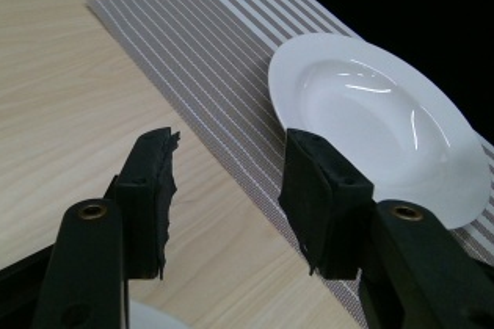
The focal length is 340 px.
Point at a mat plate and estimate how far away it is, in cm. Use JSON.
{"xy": [377, 124], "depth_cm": 34.7}
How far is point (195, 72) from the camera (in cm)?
32.2
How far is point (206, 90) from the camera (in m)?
0.312
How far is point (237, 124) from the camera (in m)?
0.298
